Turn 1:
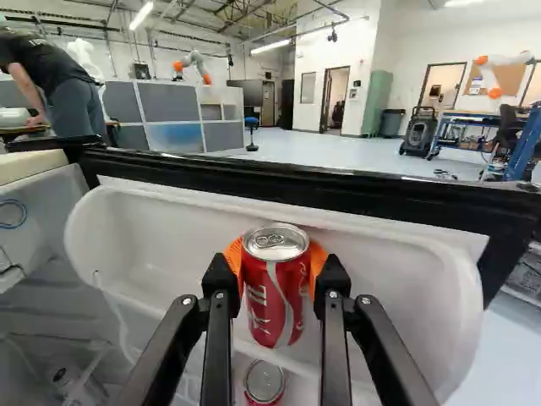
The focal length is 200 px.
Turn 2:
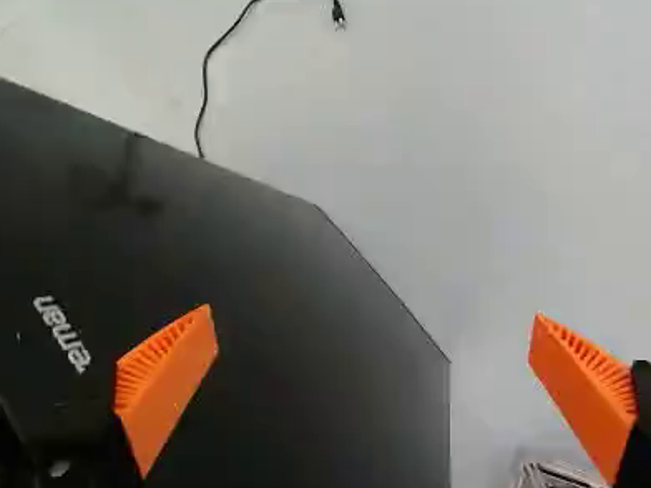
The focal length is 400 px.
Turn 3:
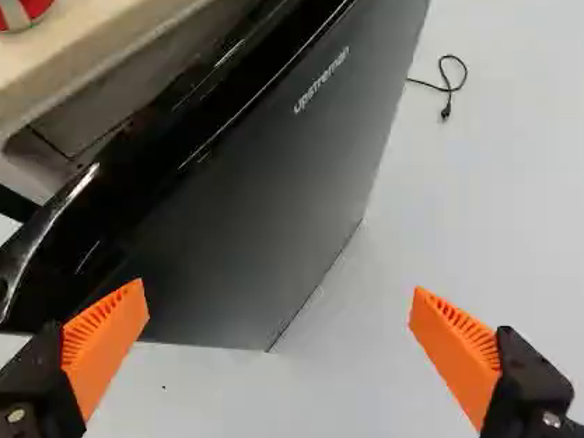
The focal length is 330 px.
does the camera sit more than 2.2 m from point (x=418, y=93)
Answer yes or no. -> No
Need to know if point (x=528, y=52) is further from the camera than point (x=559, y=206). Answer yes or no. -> Yes
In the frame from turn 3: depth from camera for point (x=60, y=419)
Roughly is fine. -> The camera is 0.1 m from point (x=60, y=419).
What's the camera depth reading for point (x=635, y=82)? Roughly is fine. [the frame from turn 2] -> 0.8 m or so.
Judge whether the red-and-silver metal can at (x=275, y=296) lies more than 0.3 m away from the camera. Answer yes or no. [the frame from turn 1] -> No
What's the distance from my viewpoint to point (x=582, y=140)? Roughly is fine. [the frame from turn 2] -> Its depth is about 0.8 m.
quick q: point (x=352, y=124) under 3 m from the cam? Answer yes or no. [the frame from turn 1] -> No
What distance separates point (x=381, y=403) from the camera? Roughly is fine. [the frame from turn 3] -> 0.8 m.
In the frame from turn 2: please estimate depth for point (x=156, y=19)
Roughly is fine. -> The camera is 1.1 m from point (x=156, y=19).
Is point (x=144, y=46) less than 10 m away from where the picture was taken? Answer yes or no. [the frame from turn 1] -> Yes
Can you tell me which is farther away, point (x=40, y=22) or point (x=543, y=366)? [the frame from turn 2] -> Farther: point (x=40, y=22)
